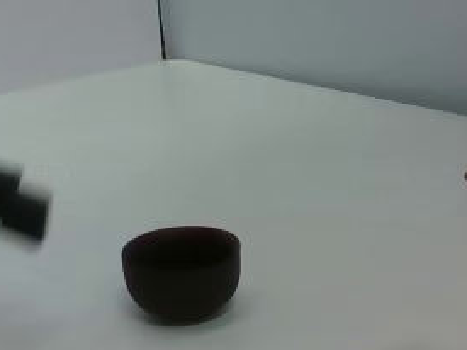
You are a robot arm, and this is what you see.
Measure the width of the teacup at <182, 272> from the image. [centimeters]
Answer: 4.9
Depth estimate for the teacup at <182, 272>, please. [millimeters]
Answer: 417
